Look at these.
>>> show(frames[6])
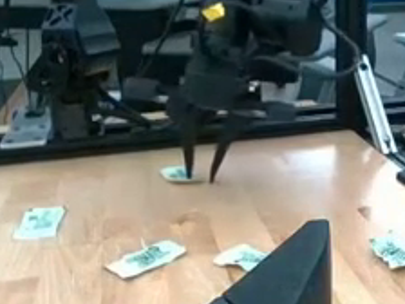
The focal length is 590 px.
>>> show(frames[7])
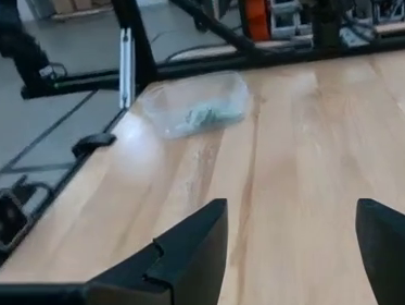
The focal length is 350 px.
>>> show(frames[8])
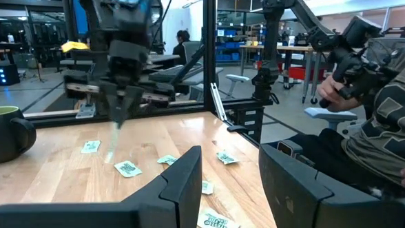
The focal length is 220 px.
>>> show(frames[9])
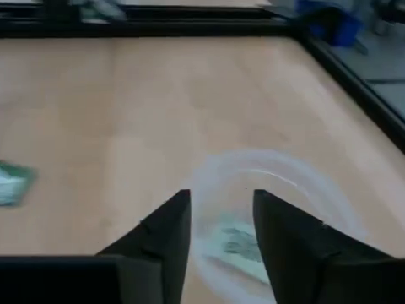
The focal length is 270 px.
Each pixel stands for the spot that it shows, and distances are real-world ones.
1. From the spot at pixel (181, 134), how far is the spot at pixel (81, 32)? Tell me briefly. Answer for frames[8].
Roughly 863 millimetres in a straight line.
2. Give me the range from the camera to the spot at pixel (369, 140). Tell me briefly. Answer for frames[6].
It's 760 millimetres away.
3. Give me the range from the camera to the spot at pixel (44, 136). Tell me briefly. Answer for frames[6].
790 millimetres or so.
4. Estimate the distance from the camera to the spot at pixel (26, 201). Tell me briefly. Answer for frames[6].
That's 650 millimetres.
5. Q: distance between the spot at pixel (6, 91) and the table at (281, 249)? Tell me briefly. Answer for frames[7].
They're about 4504 millimetres apart.
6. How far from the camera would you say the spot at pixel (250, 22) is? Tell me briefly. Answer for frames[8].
Close to 5027 millimetres.
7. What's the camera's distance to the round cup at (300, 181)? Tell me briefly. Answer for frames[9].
It's 239 millimetres away.
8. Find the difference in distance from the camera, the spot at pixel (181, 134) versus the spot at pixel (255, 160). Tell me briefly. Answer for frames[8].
140 millimetres, approximately.
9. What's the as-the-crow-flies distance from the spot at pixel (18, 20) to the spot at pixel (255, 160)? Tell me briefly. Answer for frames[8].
I get 5870 millimetres.
